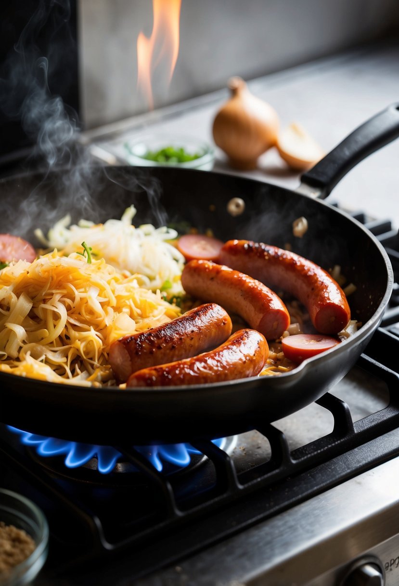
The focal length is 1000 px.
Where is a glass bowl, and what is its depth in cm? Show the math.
Location: (173, 144)
Edge pixels: (124, 148), (213, 154)
Apparent size = sqrt((213 - 124)**2 + (154 - 148)**2) = 89 px
True size ~ 9.3 cm
Depth = focal length * true size / apparent size = 1000 * 9.3 / 89 = 104.5 cm
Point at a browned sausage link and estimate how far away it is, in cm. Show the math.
Location: (211, 364)
Edge pixels: (126, 385), (268, 348)
Apparent size = sqrt((268 - 126)**2 + (385 - 348)**2) = 147 px
True size ~ 9.7 cm
Depth = focal length * true size / apparent size = 1000 * 9.7 / 147 = 66.0 cm
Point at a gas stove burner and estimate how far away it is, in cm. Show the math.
Location: (112, 456)
Edge pixels: (7, 428), (231, 449)
Apparent size = sqrt((231 - 7)**2 + (449 - 428)**2) = 225 px
True size ~ 15.5 cm
Depth = focal length * true size / apparent size = 1000 * 15.5 / 225 = 68.9 cm
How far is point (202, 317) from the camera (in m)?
0.717
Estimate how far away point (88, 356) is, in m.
0.718
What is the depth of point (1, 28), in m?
0.967
